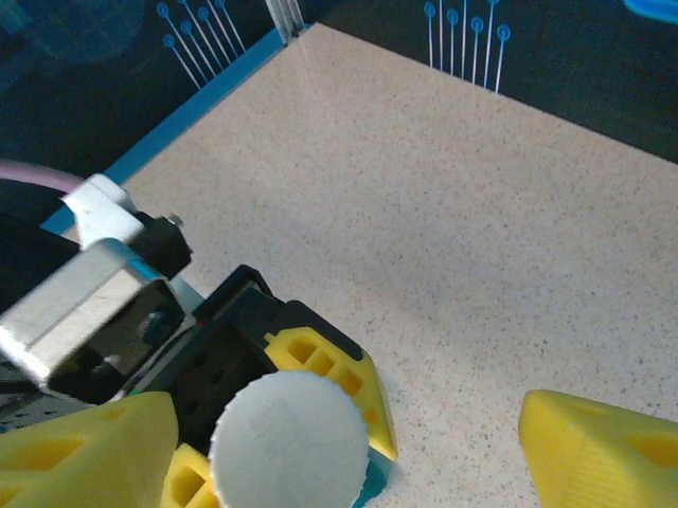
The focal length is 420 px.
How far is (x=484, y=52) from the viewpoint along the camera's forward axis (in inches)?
20.56

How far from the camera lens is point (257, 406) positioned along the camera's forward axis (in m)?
0.108

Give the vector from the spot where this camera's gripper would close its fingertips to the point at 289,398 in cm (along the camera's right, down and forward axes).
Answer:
(-1.5, 0.2, 1.6)

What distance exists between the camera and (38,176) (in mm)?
150

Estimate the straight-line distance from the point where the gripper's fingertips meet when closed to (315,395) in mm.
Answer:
19

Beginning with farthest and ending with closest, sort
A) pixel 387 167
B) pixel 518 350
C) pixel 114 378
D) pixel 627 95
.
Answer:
1. pixel 387 167
2. pixel 627 95
3. pixel 518 350
4. pixel 114 378

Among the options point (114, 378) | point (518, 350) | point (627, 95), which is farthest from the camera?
point (627, 95)

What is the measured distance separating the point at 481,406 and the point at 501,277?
0.134 meters

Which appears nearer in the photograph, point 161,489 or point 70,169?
point 161,489

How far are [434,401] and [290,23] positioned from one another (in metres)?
0.704

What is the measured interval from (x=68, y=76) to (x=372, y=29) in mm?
453

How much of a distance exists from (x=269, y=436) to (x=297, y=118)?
22.98 inches

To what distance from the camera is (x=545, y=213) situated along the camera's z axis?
45.5 cm

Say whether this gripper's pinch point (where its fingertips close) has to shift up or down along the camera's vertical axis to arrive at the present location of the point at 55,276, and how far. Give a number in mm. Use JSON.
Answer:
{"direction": "up", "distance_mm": 29}

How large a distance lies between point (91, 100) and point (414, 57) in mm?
494

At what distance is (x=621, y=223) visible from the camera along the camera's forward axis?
1.406 ft

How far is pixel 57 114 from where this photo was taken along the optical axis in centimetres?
60.2

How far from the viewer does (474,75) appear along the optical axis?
563mm

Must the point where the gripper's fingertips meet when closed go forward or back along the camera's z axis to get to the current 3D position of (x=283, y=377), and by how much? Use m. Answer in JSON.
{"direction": "forward", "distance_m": 0.019}

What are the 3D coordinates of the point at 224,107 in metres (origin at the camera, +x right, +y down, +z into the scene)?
(-0.193, -0.250, 0.683)

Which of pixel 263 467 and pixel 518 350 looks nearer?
pixel 263 467

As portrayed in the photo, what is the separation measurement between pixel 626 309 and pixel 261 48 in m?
0.704

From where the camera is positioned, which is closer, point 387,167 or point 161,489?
point 161,489

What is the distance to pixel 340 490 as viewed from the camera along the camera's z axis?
102mm

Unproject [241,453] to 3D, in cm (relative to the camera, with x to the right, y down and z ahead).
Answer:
(-2.5, 4.9, 10.2)

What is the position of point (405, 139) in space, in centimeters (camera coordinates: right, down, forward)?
(8.7, -16.0, 55.5)

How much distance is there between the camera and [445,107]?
565 millimetres
